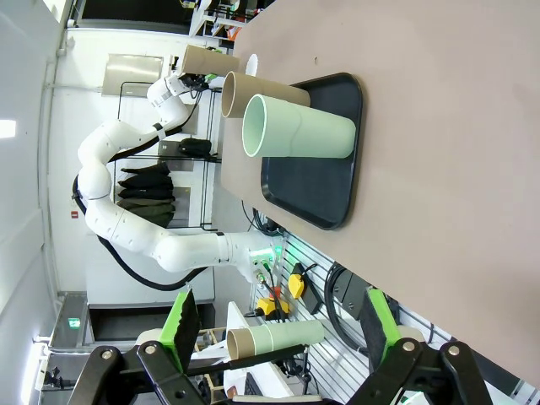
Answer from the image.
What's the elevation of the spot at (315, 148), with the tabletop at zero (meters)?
0.073
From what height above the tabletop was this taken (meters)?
0.317
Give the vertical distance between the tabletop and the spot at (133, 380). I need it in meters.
0.322
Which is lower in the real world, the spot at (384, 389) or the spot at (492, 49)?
spot at (492, 49)
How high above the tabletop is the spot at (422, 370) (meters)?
0.232
